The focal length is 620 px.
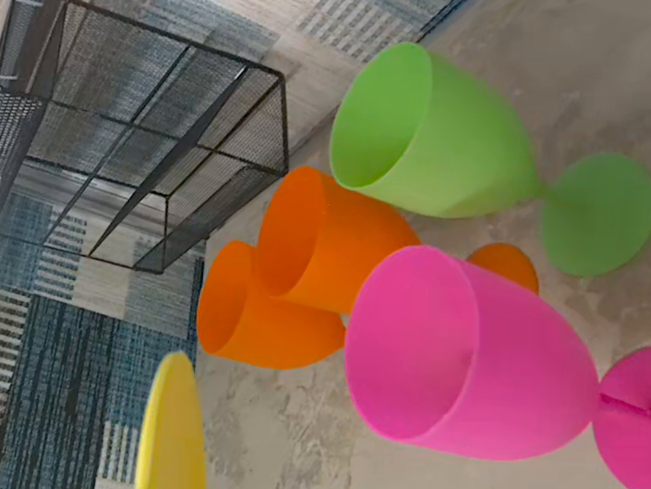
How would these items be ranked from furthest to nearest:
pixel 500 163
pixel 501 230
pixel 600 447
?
pixel 501 230 > pixel 600 447 > pixel 500 163

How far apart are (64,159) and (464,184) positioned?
2.083 ft

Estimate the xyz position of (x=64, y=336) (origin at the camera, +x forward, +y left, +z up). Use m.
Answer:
(0.862, 0.380, -0.128)

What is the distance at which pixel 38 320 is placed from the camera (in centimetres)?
84.3

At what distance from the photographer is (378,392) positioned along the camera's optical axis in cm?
33.7

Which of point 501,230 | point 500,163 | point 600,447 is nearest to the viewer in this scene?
point 500,163

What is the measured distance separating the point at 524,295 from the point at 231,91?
18.14 inches

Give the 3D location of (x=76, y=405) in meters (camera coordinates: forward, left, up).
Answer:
(0.843, 0.351, -0.215)

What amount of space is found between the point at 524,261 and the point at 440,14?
28.3 centimetres

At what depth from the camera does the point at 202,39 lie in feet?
2.212

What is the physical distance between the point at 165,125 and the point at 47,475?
0.465 m

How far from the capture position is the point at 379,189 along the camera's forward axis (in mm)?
366

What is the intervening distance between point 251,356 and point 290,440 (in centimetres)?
22.4

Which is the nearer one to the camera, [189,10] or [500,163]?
[500,163]

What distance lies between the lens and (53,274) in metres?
0.879

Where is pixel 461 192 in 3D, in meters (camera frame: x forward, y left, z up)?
(0.375, -0.067, 0.028)

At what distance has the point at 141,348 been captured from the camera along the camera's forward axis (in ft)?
3.056

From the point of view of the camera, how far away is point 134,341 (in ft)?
3.045

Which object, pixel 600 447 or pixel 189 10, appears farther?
pixel 189 10

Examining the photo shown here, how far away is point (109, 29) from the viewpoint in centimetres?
61.5

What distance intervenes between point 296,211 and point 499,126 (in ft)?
0.468

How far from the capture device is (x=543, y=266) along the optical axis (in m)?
0.484
